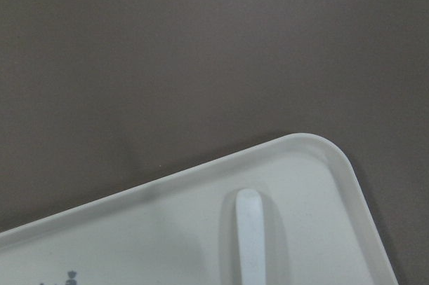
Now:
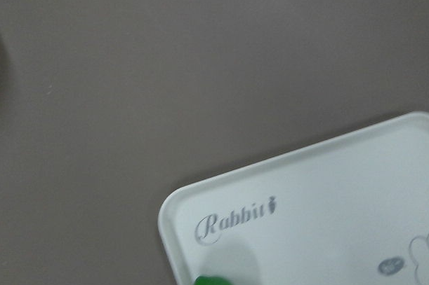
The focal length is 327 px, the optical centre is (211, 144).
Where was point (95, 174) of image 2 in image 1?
out of view
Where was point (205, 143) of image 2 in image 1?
out of view
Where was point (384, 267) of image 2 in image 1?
out of view
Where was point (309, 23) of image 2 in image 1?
[143, 1]
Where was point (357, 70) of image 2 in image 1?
[215, 70]
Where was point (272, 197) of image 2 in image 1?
[72, 273]
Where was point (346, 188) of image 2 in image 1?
[192, 254]
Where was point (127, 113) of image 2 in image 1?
out of view
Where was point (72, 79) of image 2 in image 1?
out of view
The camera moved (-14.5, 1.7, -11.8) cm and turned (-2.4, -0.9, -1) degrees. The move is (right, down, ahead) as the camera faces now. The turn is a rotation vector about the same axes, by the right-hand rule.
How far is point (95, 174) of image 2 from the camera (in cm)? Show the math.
Same point in image 1: out of view, so can't triangulate
Estimated depth ~ 32.3 cm
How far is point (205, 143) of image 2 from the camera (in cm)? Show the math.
Same point in image 1: out of view, so can't triangulate
Estimated depth ~ 32.9 cm
